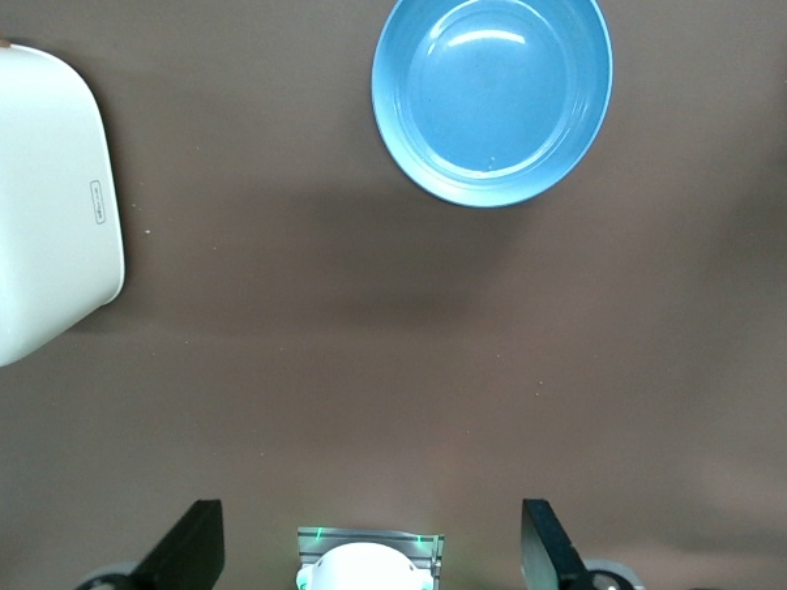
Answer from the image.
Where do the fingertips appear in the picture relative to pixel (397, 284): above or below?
Below.

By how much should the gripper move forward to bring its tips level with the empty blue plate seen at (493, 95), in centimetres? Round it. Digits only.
29

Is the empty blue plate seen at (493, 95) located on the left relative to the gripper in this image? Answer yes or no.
No.

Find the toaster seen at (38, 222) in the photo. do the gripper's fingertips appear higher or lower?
Lower.

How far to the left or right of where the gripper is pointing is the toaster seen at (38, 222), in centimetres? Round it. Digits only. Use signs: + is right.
-26

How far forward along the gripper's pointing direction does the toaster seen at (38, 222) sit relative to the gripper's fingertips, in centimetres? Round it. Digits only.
22

